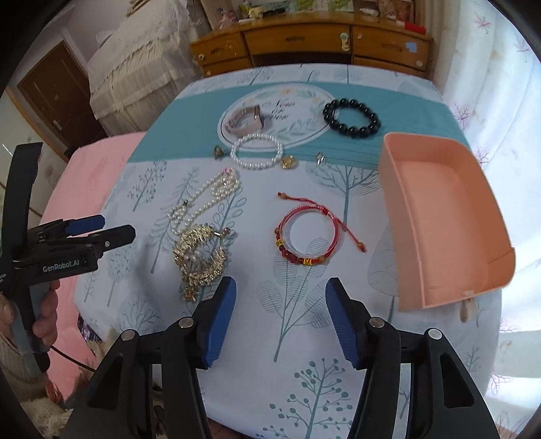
The actual distance between pixel (411,307) and pixel (342,214) is close to 12 cm.
From the viewpoint of this photo, pixel (411,307) is 13 cm away.
Judging by eye, pixel (348,289) is 18 cm from the camera.
Looking through the camera, pixel (400,199) is about 16 cm away.
The range from the camera to pixel (237,396) is 15 cm.
